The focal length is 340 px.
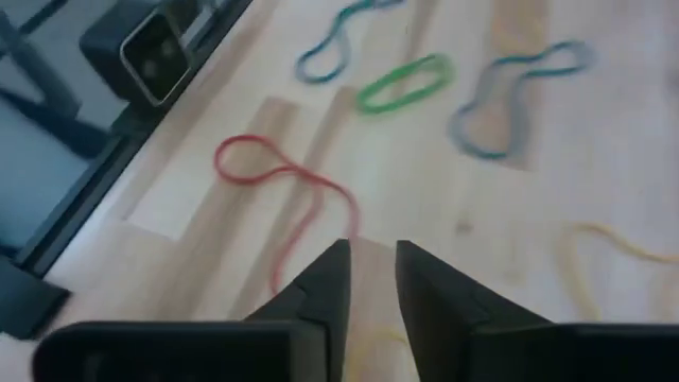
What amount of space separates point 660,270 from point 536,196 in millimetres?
72

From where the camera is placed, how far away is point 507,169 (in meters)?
0.21

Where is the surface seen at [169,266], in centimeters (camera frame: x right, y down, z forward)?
(-8.9, 3.8, 17.8)

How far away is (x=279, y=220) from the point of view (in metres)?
0.19

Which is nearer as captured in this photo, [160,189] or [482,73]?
[160,189]

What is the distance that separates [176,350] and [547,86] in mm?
282

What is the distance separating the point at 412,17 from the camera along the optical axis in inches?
10.80

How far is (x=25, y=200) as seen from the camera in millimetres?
193

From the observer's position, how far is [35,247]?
0.590 feet

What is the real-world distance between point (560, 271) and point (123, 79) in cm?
26.1

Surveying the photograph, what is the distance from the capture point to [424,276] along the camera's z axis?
0.259 ft

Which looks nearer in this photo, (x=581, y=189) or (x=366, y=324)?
(x=366, y=324)

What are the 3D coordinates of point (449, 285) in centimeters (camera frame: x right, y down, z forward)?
(2.3, 2.0, 7.4)

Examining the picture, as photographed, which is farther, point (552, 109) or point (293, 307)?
point (552, 109)

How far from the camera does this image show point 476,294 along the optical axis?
2.74 inches

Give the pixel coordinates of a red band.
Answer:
[303,173]

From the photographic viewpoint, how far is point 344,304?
0.262 ft
